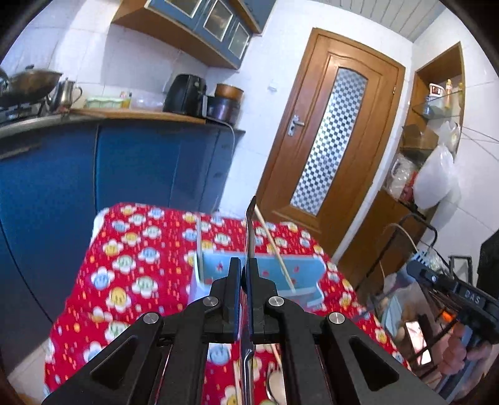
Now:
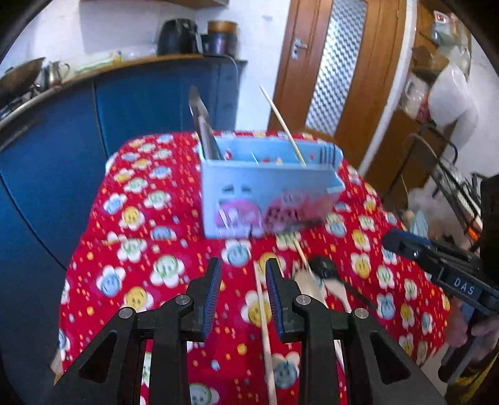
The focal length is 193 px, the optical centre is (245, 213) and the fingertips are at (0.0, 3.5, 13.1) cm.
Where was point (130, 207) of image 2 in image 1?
[118, 288]
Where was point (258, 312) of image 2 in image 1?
[235, 402]
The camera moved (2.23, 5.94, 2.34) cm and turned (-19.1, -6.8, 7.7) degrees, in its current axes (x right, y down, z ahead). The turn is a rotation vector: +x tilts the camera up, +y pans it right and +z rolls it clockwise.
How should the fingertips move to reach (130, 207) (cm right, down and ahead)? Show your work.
Same point in image 1: (118, 288)
Lens distortion: too large to triangulate
Estimated depth ~ 25.4 cm
Right of the camera ~ -17.2 cm
Down from the camera ~ -0.9 cm
Offset = (right, down, depth) - fingertips = (-17.2, -0.9, 25.4) - (0.0, 3.5, 13.1) = (-17.2, -4.4, 12.3) cm
Between the fingers? no
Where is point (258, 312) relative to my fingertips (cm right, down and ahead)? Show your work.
Same point in image 1: (235, 402)
Lens distortion: too large to triangulate
Estimated depth ~ 18.2 cm
Right of the camera ~ 1.3 cm
Down from the camera ~ 10.3 cm
Offset = (right, down, depth) - fingertips = (1.3, 10.3, 18.2) - (0.0, 3.5, 13.1) = (1.3, 6.8, 5.1) cm
Between the fingers? no
